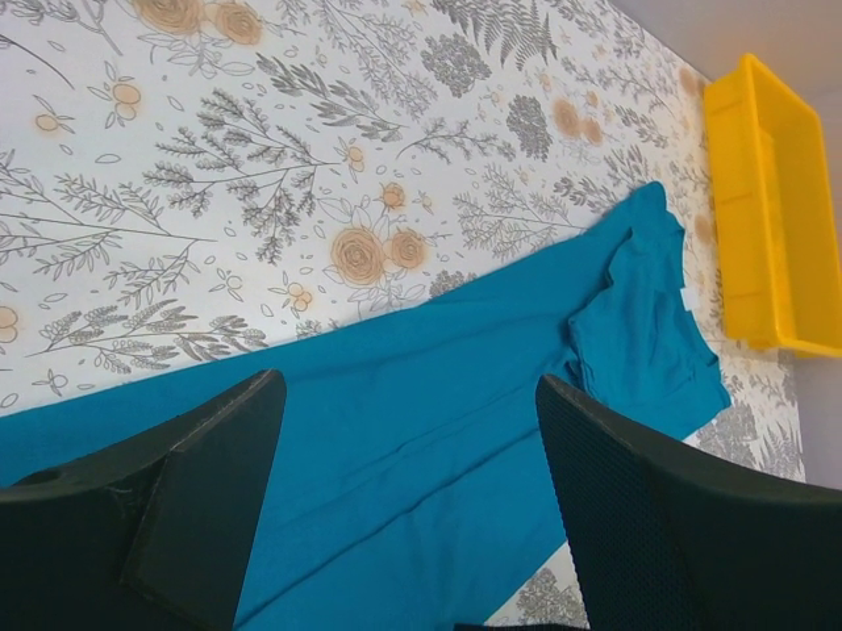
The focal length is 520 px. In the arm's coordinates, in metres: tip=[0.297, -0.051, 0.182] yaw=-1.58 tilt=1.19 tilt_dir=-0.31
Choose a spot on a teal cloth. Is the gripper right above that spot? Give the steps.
Teal cloth: at (411, 513)
Spot straight below the gripper: (229, 403)
Offset right in the picture ~ 0.121 m
Offset up in the picture ~ -0.066 m
Picture right, in the arm's axes = (cos(yaw), sin(yaw)) = (cos(-1.58), sin(-1.58)) = (-0.009, -1.000)
Picture up, in the arm's axes = (-sin(yaw), cos(yaw)) = (1.000, -0.009)
Move = offset right * picture right + offset up * picture up = 0.121 * (-0.009, -1.000) + (-0.066) * (1.000, -0.009) = (-0.067, -0.120) m
Target = tip + move = (0.297, -0.051) + (-0.067, -0.120) = (0.230, -0.171) m
Length of the move = sqrt((-0.067)**2 + (-0.120)**2) = 0.137 m
Lined up (within 0.02 m)? 0.137 >= 0.02, so no
